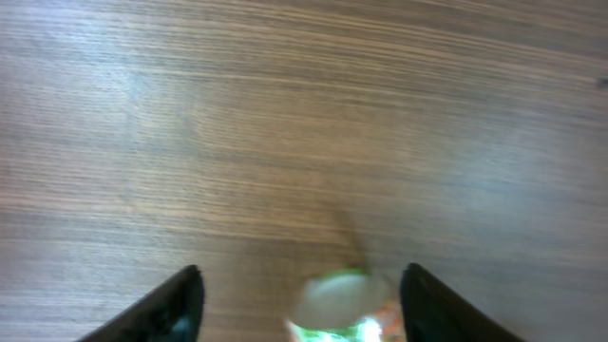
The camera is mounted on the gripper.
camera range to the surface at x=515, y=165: 9 inches
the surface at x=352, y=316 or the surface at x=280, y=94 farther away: The surface at x=352, y=316
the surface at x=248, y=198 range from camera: 8 inches
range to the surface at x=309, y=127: 8 inches
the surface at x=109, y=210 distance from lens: 8 inches
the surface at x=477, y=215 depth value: 9 inches
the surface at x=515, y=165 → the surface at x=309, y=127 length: 6 inches
